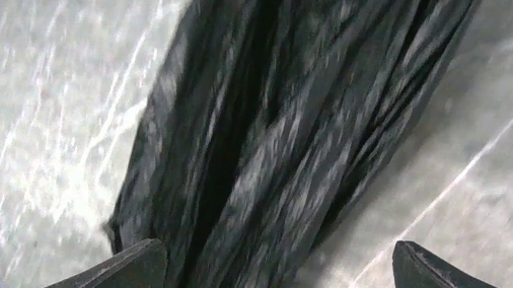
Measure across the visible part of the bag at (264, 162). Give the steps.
Physical size: about 14.2 cm
Opposite edges: (148, 103), (350, 207)
Size in the image = sqrt((350 - 148)^2 + (207 - 103)^2) = 227 px
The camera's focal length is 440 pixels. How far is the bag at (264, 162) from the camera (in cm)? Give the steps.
Depth = focal length * physical size / size in the image = 440 * 14.2 / 227 = 27.5 cm
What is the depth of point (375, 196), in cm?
29.0
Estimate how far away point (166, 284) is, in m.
0.305
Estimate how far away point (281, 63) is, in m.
0.266
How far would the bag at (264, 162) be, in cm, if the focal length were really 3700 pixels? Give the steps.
Depth = focal length * physical size / size in the image = 3700 * 14.2 / 227 = 231.5 cm
